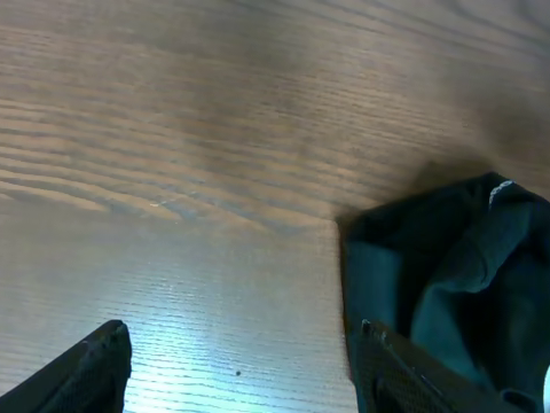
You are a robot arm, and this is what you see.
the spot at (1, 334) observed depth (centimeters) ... 27.5
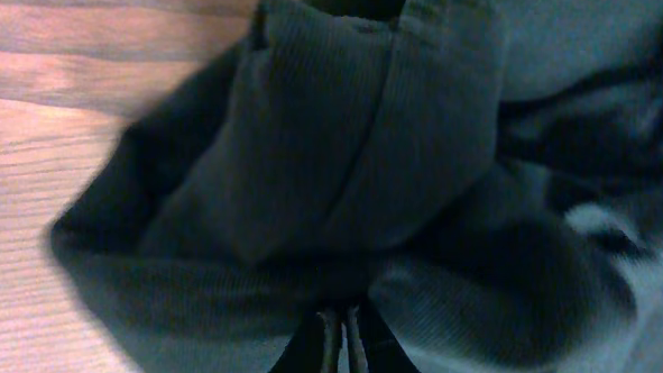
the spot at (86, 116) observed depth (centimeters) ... 13.0
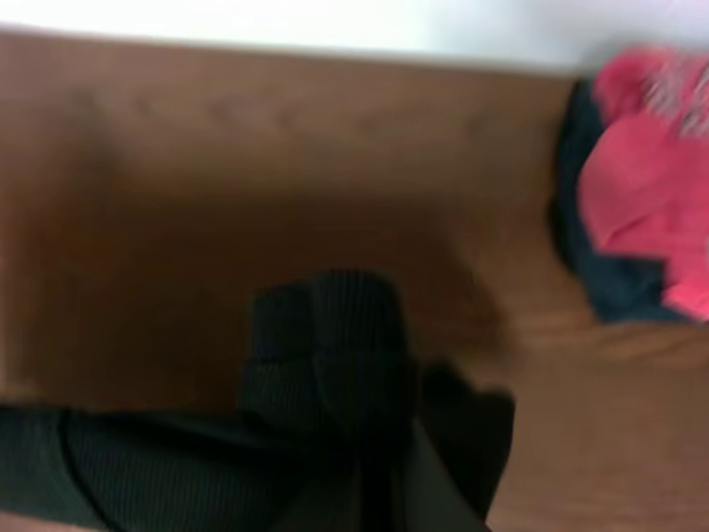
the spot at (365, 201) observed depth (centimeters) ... 57.7
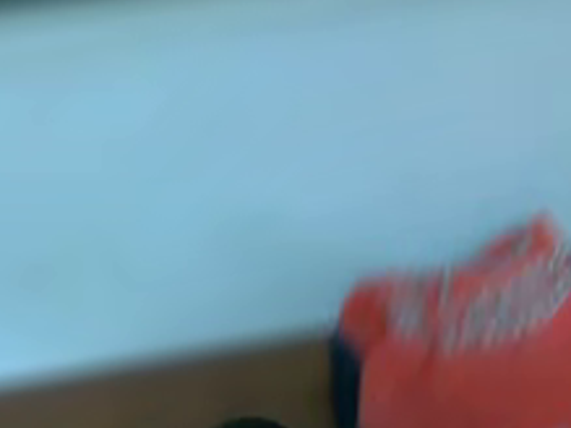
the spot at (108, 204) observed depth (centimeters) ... 73.6
